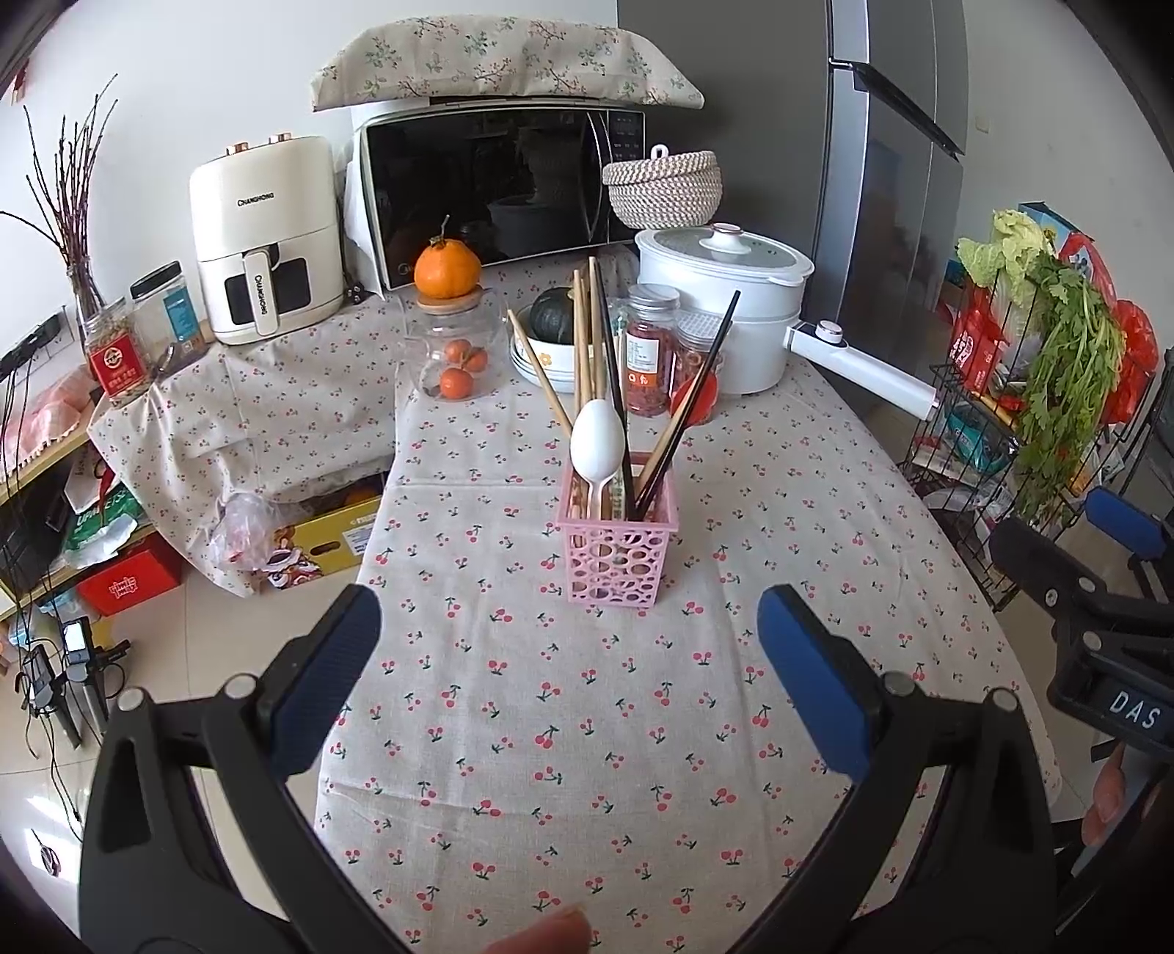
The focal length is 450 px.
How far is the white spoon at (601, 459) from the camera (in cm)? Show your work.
Actual size ≈ 3.3 cm
Opposite edges: (570, 454), (621, 463)
Size in pixels = sqrt((621 - 570)^2 + (463 - 454)^2) = 52 px
Depth = focal length * actual size / size in pixels = 450 * 3.3 / 52 = 28.6 cm
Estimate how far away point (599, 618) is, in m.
0.336
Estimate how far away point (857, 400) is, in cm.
88.9
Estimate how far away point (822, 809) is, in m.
0.193
